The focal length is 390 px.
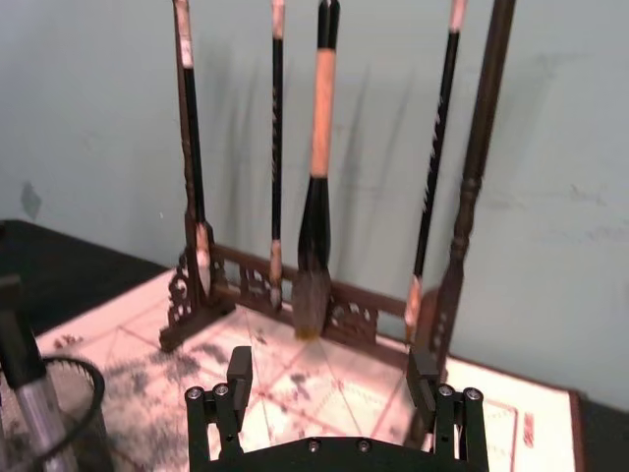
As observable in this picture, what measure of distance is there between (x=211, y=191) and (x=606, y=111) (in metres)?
0.408

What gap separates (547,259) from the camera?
0.338 m

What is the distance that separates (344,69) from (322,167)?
0.152 metres

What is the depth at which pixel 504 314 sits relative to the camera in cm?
36.9

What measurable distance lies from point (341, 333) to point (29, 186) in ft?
2.175

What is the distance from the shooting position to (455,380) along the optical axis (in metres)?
0.361

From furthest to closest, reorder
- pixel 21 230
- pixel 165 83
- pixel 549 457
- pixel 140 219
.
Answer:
1. pixel 21 230
2. pixel 140 219
3. pixel 165 83
4. pixel 549 457

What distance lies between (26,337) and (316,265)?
0.608ft

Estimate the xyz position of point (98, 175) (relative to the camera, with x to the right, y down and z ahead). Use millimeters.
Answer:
(-328, -93, 589)

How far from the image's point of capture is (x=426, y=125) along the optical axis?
352 millimetres

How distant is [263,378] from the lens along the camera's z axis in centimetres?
35.9

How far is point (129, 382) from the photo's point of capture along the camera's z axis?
0.350 meters

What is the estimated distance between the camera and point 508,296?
14.28 inches

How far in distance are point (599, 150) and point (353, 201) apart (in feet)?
0.699

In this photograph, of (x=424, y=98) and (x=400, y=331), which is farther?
(x=400, y=331)

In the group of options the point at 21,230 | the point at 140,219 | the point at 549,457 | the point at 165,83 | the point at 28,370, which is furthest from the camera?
the point at 21,230

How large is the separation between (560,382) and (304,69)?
39.0 cm

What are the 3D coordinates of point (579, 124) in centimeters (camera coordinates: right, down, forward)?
(20.9, -8.7, 30.0)

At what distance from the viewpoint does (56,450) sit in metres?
0.182

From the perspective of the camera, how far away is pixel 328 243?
11.52 inches

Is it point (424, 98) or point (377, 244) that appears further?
point (377, 244)

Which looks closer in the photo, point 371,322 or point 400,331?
point 371,322

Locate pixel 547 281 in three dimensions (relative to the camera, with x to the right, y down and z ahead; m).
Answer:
(0.211, 0.041, 0.343)
